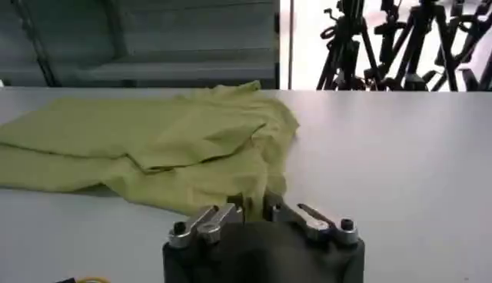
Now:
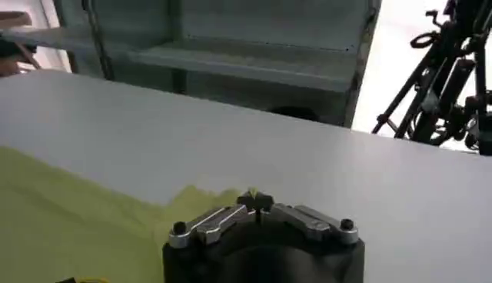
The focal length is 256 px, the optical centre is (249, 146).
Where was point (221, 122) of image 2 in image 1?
[170, 98]
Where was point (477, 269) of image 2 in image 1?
[323, 134]
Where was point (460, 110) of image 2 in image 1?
[360, 80]
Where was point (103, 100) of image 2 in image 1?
[69, 99]
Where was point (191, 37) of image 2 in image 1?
[136, 53]
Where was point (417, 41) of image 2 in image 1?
[325, 33]
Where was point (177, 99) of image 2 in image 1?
[133, 91]
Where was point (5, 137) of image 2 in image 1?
out of view
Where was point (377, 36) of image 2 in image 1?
[295, 33]
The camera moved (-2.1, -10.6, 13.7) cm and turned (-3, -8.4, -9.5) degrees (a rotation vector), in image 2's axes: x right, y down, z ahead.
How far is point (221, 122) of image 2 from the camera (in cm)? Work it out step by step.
Match in image 1: (170, 98)
Lens distortion: small
Without the rotation = (170, 98) rotated by (3, 8.4, 9.5) degrees = (219, 77)
Shift in y = 77 - 122 = -45 px
Pixels from centre = 77 - 146 = -69 px
Depth = (focal length * move down - pixels from centre * move ahead) / shift = (256 * (-10.6) - (-69) * 13.7) / (-45) = (-2713.6 - (-945.3)) / (-45) = -1768.3 / (-45) = 39.3 cm
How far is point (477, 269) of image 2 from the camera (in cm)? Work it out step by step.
Match in image 1: (323, 134)
Lens distortion: small
Without the rotation = (323, 134) rotated by (3, 8.4, 9.5) degrees = (368, 136)
Shift in y = 136 - 269 = -133 px
Pixels from centre = 136 - 146 = -10 px
Depth = (focal length * move down - pixels from centre * move ahead) / shift = (256 * (-10.6) - (-10) * 13.7) / (-133) = (-2713.6 - (-137)) / (-133) = -2576.6 / (-133) = 19.4 cm
